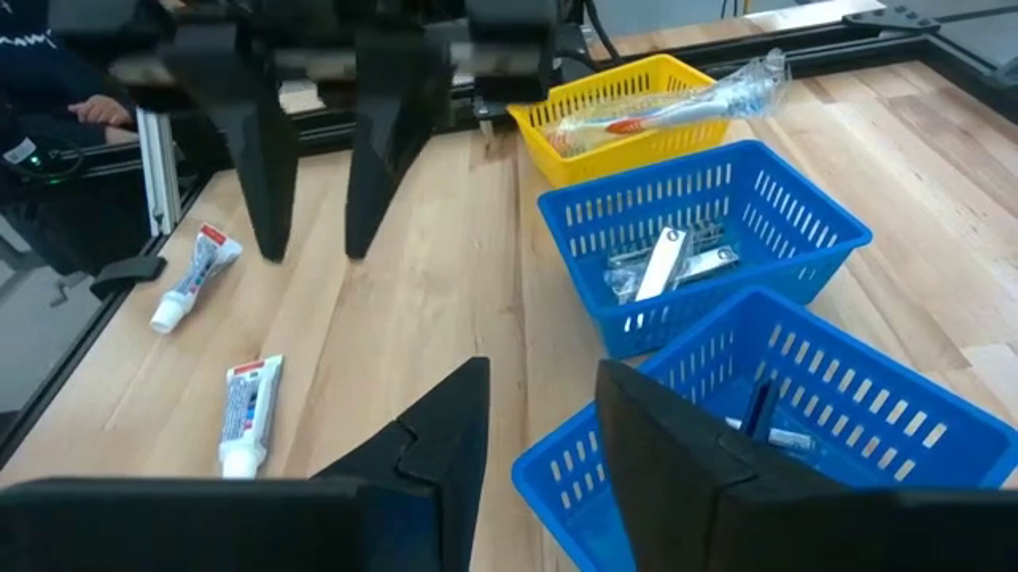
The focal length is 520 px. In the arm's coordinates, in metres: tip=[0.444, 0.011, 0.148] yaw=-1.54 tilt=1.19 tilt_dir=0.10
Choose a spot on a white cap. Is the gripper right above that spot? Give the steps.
White cap: at (242, 459)
Where the gripper would land: (584, 551)
Error right in the image ≈ -0.178 m
Error up in the image ≈ 0.071 m
Image right, in the arm's axes = (cos(yaw), sin(yaw)) = (cos(-1.54), sin(-1.54)) = (0.031, -1.000)
Image up, in the arm's axes = (-sin(yaw), cos(yaw)) = (1.000, 0.031)
Move = error right × image right + error up × image up = -0.178 × (0.031, -1.000) + 0.071 × (1.000, 0.031) = (0.065, 0.180) m
Goal = tip + move = (0.444, 0.011) + (0.065, 0.180) = (0.509, 0.191) m
Distance to move = √(0.065² + 0.180²) = 0.191 m
Lined up (within 0.02 m)? 0.191 ≥ 0.02, so no
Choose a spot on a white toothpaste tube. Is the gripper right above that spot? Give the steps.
White toothpaste tube: at (217, 248)
Where the gripper would land: (584, 551)
Error right in the image ≈ -0.274 m
Error up in the image ≈ 0.264 m
Image right, in the arm's axes = (cos(yaw), sin(yaw)) = (cos(-1.54), sin(-1.54)) = (0.031, -1.000)
Image up, in the arm's axes = (-sin(yaw), cos(yaw)) = (1.000, 0.031)
Move = error right × image right + error up × image up = -0.274 × (0.031, -1.000) + 0.264 × (1.000, 0.031) = (0.256, 0.282) m
Goal = tip + move = (0.444, 0.011) + (0.256, 0.282) = (0.700, 0.293) m
Distance to move = √(0.256² + 0.282²) = 0.381 m
Lined up (within 0.02 m)? 0.381 ≥ 0.02, so no
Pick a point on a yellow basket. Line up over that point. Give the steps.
Yellow basket: at (659, 73)
Where the gripper would land: (584, 551)
Error right in the image ≈ 0.110 m
Error up in the image ≈ 0.394 m
Image right, in the arm's axes = (cos(yaw), sin(yaw)) = (cos(-1.54), sin(-1.54)) = (0.031, -1.000)
Image up, in the arm's axes = (-sin(yaw), cos(yaw)) = (1.000, 0.031)
Move = error right × image right + error up × image up = 0.110 × (0.031, -1.000) + 0.394 × (1.000, 0.031) = (0.397, -0.098) m
Goal = tip + move = (0.444, 0.011) + (0.397, -0.098) = (0.841, -0.087) m
Distance to move = √(0.397² + (-0.098)²) = 0.409 m
Lined up before the move (within 0.02 m)? 0.409 ≥ 0.02, so no
